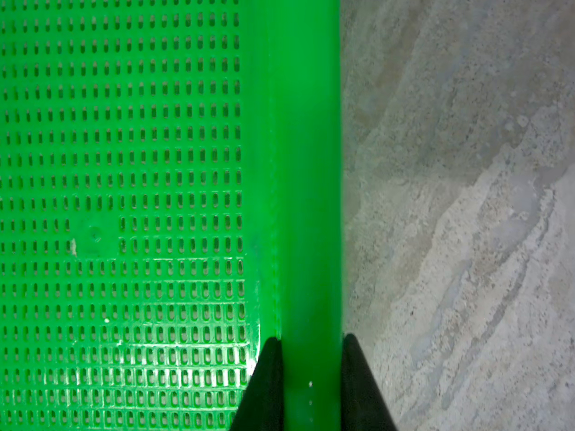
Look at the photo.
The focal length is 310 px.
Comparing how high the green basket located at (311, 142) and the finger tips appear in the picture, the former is higher.
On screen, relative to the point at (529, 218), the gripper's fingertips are lower.
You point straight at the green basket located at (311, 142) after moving 0.0 cm to the right and 6.2 cm up.
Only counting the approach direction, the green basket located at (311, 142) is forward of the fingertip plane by 0.6 cm.
